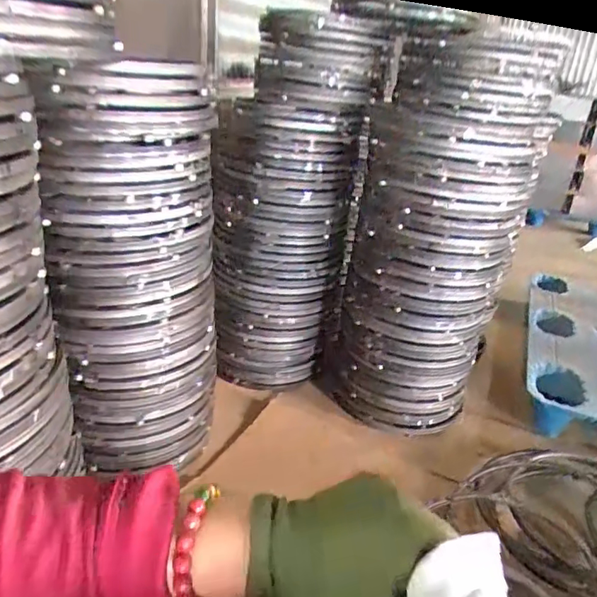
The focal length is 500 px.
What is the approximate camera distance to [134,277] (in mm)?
955

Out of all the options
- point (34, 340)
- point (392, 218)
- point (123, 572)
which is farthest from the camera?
point (392, 218)

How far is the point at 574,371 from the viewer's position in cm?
156.4

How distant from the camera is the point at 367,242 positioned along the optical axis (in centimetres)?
129.7

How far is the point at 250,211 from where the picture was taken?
1.416 metres

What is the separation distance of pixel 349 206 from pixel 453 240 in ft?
1.229

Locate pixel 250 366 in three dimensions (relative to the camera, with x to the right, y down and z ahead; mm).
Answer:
(-152, 212, 1557)

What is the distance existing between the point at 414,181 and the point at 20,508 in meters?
1.031

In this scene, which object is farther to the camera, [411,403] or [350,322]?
[350,322]

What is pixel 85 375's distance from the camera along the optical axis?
3.370 ft

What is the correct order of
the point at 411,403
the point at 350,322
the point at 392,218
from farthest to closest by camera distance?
the point at 350,322 → the point at 411,403 → the point at 392,218

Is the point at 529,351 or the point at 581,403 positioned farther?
the point at 529,351

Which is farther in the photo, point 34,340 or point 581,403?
point 581,403

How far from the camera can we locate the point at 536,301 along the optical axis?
7.092 ft

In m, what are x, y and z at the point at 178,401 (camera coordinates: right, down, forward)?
(-0.273, 0.234, 1.127)

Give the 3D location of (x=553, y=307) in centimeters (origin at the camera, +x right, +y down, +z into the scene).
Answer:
(104.4, 3.6, 202.9)

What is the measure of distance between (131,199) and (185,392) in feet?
1.509

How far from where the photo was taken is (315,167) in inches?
51.34

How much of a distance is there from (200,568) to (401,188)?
104.3cm

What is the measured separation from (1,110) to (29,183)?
3.69 inches

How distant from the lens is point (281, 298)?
1479mm

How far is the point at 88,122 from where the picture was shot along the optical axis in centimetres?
81.6

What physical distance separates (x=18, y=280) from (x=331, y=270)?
37.35 inches
